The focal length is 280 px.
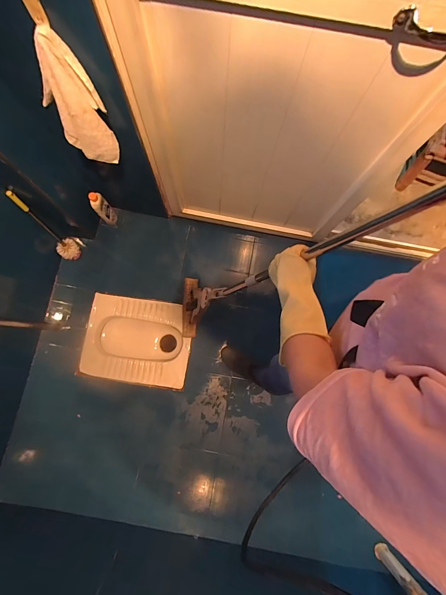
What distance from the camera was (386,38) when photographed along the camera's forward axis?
19.43 inches

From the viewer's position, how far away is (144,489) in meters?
1.182

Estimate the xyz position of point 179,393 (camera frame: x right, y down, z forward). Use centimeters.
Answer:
(-19.5, 43.1, 125.8)

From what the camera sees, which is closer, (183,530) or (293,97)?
(293,97)

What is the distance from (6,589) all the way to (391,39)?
1919 mm

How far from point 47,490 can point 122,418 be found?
15.62 inches

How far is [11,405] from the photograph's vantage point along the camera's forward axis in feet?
4.367

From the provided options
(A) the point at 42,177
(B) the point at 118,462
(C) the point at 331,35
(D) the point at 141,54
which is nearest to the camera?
(C) the point at 331,35

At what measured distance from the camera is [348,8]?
18.15 inches

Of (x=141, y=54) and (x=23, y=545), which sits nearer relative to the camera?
(x=141, y=54)

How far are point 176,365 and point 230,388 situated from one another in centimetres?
26.8

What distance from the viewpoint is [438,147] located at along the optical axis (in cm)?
122.1

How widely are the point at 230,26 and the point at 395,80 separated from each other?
1.147 feet

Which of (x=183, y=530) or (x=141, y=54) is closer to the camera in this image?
(x=141, y=54)

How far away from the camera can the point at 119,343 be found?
1368mm

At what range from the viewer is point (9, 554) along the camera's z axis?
1.099 meters

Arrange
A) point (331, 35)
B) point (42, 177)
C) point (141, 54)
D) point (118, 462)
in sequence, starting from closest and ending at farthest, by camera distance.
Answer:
point (331, 35) → point (141, 54) → point (42, 177) → point (118, 462)

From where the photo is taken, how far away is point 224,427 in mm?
1240

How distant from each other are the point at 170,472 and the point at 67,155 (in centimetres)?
133.8

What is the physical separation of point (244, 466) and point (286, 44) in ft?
4.524

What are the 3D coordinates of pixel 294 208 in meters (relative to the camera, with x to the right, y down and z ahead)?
(0.299, -0.369, 1.174)

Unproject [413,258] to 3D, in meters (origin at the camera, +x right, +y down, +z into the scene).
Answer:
(0.938, -0.193, 1.387)

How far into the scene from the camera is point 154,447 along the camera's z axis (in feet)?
4.010
